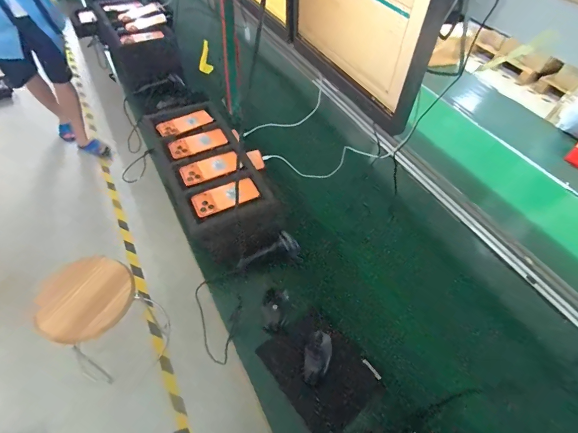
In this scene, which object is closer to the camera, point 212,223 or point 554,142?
point 212,223

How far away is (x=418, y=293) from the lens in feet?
2.527

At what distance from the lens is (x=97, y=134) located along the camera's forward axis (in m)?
1.924

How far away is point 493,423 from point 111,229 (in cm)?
165.3

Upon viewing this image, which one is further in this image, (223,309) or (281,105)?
(281,105)

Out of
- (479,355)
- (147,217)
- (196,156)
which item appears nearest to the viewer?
(479,355)

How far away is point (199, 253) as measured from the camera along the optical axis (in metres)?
0.746

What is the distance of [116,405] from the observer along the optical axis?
1.236 meters

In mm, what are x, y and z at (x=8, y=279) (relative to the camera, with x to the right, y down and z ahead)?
(-1353, 303, 1551)

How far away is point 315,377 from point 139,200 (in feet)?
4.616

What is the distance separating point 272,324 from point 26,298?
1.154 m

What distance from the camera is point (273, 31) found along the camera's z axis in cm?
104.4

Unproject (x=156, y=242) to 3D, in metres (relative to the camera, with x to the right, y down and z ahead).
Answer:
(-0.708, 0.137, 1.721)

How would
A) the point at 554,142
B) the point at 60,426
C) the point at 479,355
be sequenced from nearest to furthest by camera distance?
the point at 479,355 < the point at 60,426 < the point at 554,142

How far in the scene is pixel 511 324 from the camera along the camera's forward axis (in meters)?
0.656

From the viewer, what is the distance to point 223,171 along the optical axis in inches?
33.24

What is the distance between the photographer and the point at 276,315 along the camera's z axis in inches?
30.08

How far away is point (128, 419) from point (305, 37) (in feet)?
4.637

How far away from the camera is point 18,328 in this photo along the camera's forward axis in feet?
4.089

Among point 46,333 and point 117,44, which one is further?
point 117,44

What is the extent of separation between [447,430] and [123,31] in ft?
5.169

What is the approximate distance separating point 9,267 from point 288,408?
5.822 feet

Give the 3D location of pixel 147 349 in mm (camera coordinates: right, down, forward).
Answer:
(-587, 552, 1332)
